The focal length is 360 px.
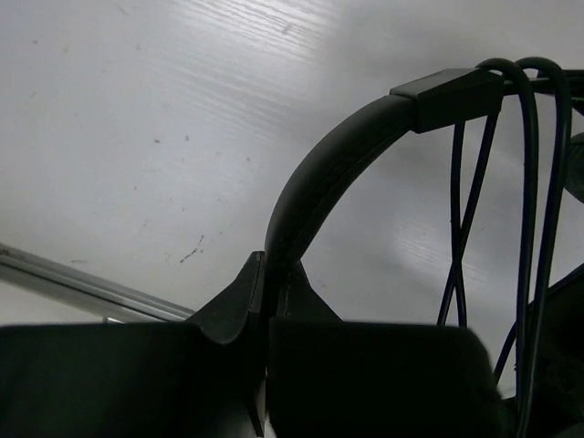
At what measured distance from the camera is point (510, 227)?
290 mm

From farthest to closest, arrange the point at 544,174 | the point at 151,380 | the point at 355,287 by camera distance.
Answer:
1. the point at 355,287
2. the point at 544,174
3. the point at 151,380

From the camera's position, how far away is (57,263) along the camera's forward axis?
1.176 ft

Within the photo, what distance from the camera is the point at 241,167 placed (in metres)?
0.292

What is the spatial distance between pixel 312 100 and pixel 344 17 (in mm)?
57

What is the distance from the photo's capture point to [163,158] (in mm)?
295

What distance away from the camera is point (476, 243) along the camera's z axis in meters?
0.299

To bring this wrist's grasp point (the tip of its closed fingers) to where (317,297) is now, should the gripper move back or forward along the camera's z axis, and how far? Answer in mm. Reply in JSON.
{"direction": "back", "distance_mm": 53}

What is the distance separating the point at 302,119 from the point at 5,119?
24.7cm

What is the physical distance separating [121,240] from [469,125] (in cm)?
31.2

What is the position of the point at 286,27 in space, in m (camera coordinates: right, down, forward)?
(-0.004, -0.133, 0.244)

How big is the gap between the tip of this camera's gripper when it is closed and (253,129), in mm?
157

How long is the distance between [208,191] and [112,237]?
0.111 metres

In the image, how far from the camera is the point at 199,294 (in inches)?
13.98

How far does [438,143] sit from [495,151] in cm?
4.3

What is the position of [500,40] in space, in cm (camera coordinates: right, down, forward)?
(13.8, -12.0, 23.4)

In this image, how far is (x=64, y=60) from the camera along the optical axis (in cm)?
26.8

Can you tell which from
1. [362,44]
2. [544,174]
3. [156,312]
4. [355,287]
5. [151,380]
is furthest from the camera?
[156,312]

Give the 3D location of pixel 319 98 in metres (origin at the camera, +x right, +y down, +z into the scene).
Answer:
(0.020, -0.091, 0.262)

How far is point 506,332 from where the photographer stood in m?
0.335

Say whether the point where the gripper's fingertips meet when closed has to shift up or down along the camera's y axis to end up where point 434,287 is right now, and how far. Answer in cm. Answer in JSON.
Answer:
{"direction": "down", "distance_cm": 4.3}

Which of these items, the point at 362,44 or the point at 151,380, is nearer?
the point at 151,380

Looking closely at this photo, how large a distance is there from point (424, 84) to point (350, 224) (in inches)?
7.57

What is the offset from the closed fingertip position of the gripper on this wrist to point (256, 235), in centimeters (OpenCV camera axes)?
(-2.5, -0.5, 16.9)

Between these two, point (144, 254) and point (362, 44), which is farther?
point (144, 254)

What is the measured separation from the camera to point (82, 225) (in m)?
0.333

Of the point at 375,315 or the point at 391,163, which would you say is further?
the point at 375,315
